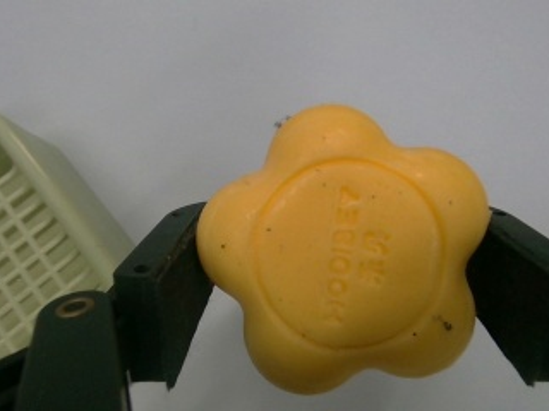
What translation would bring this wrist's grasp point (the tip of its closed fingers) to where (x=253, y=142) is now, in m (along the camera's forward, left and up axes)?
(0.064, 0.025, 0.037)

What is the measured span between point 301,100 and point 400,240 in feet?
0.422

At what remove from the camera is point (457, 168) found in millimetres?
71

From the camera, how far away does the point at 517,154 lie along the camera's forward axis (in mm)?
164

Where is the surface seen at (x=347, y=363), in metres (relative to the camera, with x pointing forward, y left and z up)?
(0.071, -0.014, -0.031)

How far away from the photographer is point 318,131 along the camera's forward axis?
0.071 m

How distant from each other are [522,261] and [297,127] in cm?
5.1

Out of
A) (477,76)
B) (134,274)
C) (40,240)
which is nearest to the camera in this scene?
(134,274)

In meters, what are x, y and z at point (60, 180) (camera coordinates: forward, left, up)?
(0.151, 0.084, 0.010)

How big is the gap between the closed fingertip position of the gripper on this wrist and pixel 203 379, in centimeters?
8.3

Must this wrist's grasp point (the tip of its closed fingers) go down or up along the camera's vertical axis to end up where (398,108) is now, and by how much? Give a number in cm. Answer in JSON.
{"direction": "up", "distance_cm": 5.4}

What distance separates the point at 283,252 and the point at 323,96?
129 millimetres

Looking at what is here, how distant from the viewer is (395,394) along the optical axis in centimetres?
14.0

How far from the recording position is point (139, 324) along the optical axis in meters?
0.068

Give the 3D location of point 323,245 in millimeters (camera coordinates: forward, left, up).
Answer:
(68, -9, -7)

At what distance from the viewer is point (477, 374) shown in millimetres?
139

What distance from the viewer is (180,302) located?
7.6 centimetres

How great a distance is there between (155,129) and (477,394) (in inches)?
7.08

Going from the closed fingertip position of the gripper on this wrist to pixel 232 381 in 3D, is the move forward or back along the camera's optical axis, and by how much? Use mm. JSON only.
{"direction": "forward", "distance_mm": 34}

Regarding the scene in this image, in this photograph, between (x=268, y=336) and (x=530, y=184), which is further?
(x=530, y=184)

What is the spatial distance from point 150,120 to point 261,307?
0.142 meters

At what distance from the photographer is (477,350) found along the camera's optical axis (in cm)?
14.2

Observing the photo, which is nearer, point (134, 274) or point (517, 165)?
point (134, 274)

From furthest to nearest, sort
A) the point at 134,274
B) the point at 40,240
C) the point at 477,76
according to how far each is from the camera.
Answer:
the point at 477,76 > the point at 40,240 > the point at 134,274

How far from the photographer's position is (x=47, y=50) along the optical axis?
203 millimetres
